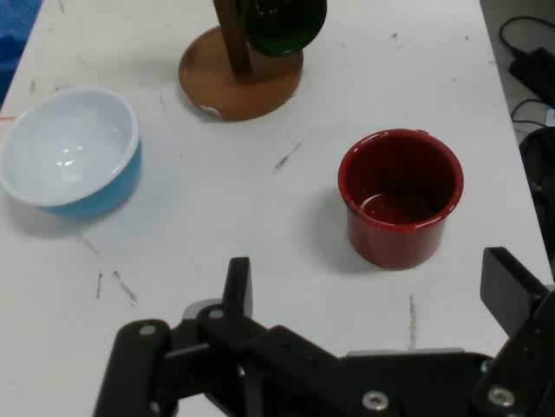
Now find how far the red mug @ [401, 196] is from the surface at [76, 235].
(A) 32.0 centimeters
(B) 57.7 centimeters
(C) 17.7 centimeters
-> (A) 32.0 centimeters
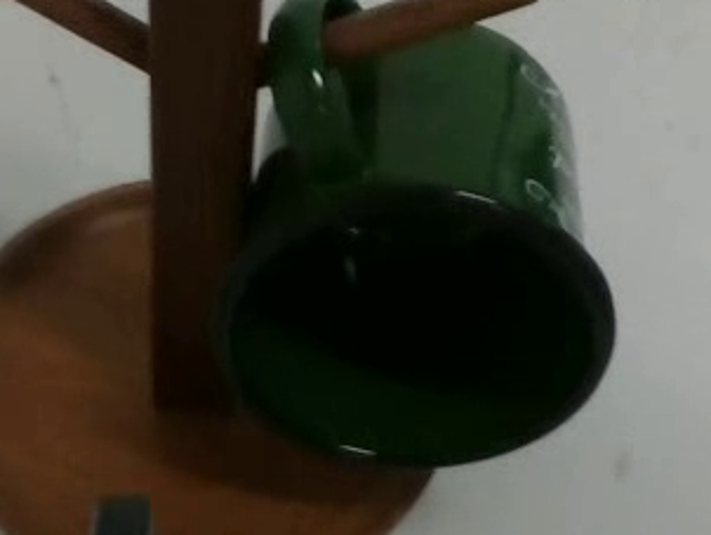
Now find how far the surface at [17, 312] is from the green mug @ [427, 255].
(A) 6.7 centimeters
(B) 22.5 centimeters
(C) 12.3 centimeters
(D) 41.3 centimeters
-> (C) 12.3 centimeters
